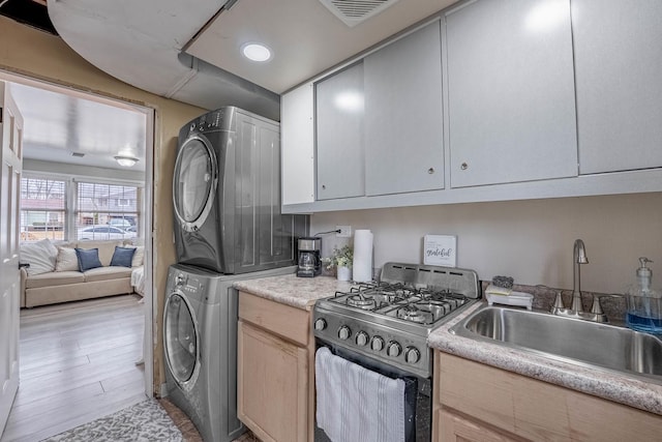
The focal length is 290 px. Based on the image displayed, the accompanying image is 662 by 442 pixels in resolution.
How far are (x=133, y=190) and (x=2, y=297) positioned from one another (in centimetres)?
524

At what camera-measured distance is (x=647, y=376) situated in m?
0.69

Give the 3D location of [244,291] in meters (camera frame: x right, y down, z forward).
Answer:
(-0.50, 0.40, 1.67)

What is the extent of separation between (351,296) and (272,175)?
1.04 meters

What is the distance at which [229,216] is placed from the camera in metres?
1.73

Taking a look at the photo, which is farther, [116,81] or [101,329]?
[101,329]

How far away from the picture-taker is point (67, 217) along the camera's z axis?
5.47 metres

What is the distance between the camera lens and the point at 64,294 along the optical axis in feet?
14.8

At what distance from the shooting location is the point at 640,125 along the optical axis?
88 cm

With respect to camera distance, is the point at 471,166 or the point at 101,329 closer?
the point at 471,166

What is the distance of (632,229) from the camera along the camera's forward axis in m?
1.11

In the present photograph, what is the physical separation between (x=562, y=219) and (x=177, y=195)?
2249 mm

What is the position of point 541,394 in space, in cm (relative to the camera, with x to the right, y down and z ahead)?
(55, 45, 76)

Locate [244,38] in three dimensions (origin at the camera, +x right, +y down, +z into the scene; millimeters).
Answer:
(-441, -930, 1486)

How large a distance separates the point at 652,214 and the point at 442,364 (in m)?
0.97

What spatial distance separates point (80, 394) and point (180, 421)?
94cm

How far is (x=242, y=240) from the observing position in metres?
1.80

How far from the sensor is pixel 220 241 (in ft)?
5.64

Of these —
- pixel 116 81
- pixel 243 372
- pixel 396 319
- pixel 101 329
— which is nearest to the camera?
pixel 396 319

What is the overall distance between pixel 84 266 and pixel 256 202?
4.91 m

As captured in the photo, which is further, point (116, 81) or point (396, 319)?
point (116, 81)

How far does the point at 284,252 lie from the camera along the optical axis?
2086mm

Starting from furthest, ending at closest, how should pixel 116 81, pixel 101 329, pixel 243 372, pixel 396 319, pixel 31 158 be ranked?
pixel 31 158
pixel 101 329
pixel 116 81
pixel 243 372
pixel 396 319
